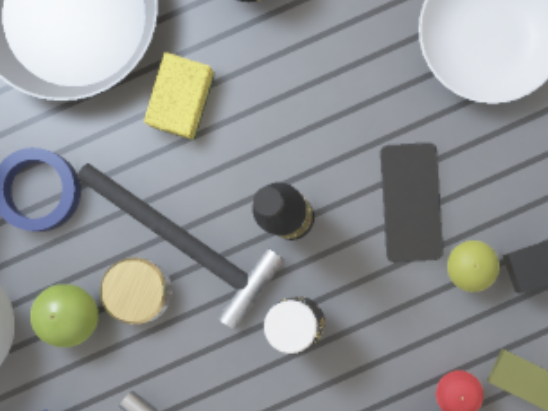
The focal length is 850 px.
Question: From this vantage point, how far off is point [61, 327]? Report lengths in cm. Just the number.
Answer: 107.2

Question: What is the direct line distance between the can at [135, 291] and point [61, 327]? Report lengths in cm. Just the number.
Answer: 9.7

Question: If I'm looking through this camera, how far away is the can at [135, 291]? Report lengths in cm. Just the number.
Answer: 110.2

